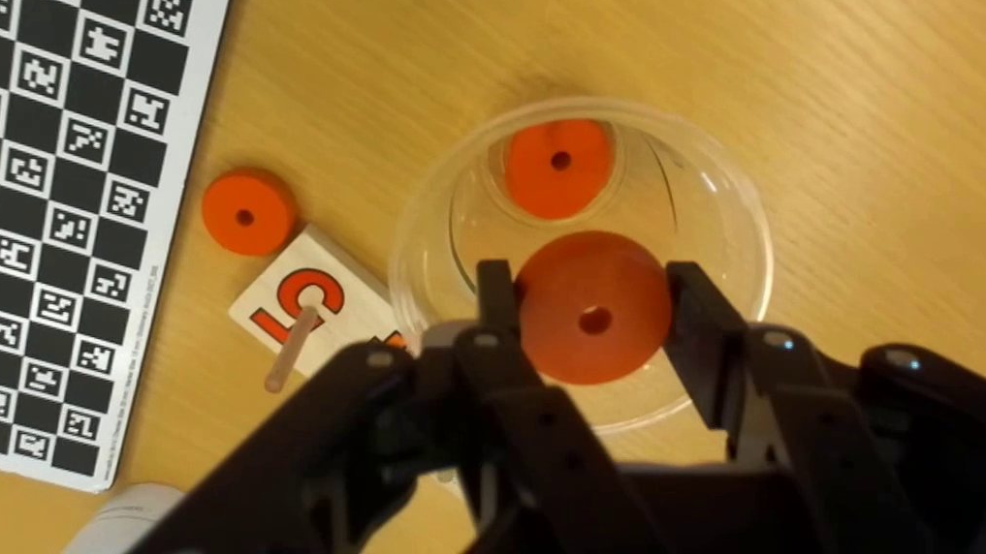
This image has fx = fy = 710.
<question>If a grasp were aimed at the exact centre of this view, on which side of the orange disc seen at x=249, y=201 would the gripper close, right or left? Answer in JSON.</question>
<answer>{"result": "right"}</answer>
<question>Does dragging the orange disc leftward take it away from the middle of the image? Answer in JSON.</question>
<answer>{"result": "yes"}</answer>
